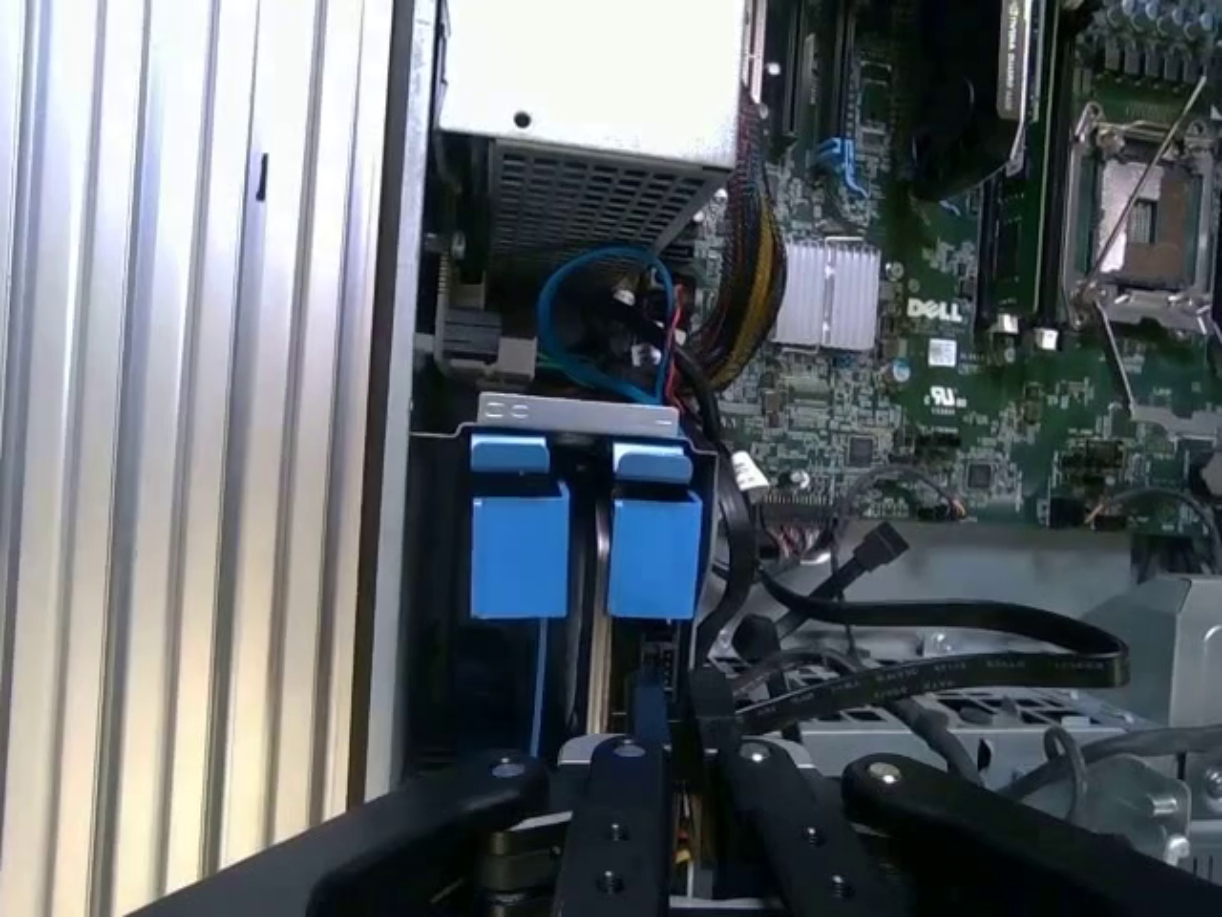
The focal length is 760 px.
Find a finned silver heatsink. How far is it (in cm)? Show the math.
Position in the image: (829, 306)
Edge pixels: (824, 346), (832, 241)
Size in the image = √((832 − 824)² + (346 − 241)²) = 105 px
Actual size ≈ 4.3 cm
Distance from the camera = focal length × actual size ÷ size in the image = 760 × 4.3 ÷ 105 = 31.1 cm
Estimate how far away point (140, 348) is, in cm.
29.0
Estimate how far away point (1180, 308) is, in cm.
33.8
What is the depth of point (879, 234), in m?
0.318
